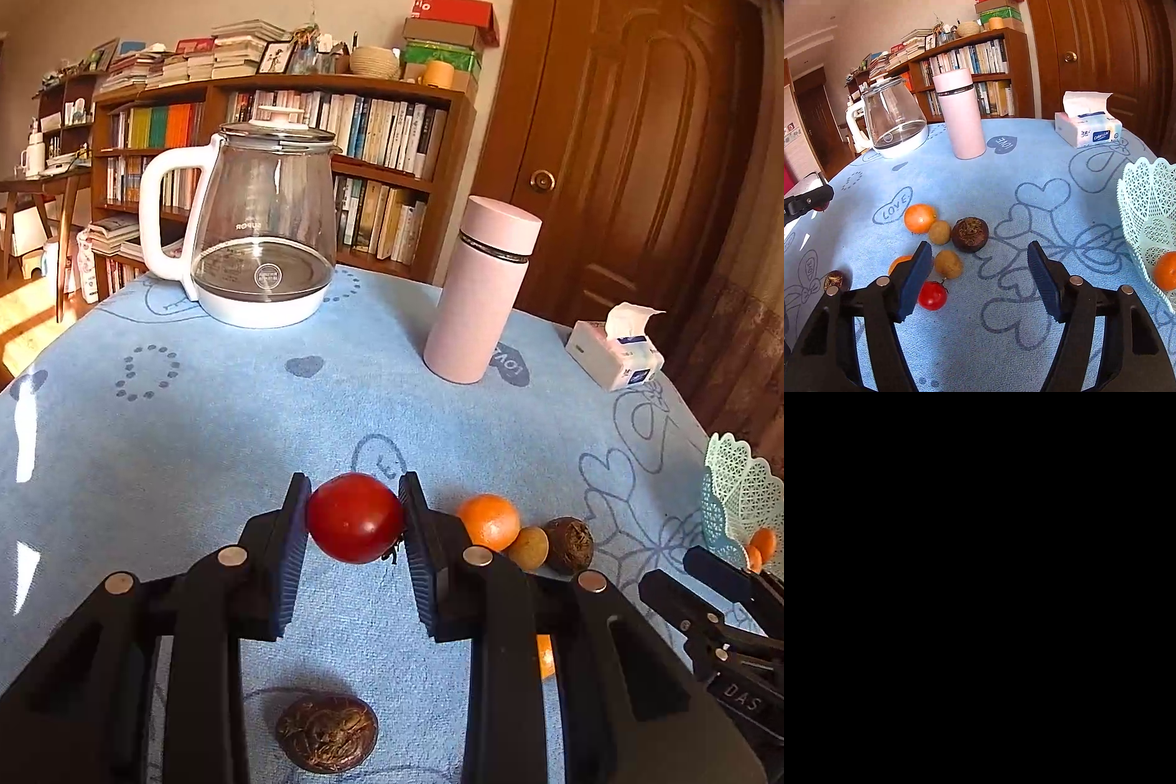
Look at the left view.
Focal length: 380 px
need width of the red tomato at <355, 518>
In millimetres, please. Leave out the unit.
29
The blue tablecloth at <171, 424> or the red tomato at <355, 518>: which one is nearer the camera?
red tomato
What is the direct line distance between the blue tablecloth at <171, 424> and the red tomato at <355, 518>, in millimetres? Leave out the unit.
185
